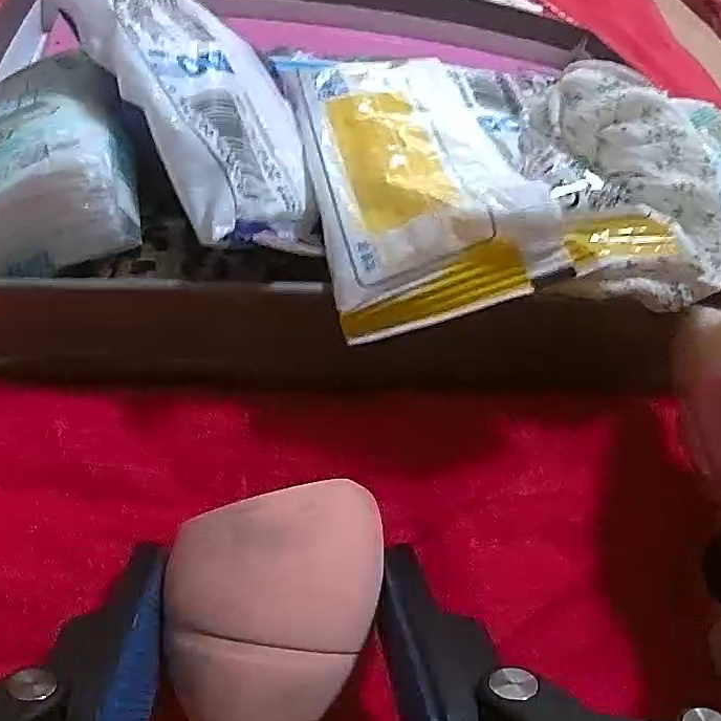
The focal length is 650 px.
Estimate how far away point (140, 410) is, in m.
0.135
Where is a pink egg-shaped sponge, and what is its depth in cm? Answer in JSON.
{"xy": [266, 625], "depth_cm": 9.5}
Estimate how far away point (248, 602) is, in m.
0.096
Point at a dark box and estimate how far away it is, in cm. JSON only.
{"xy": [83, 331], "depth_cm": 12.6}
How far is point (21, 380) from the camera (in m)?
0.131
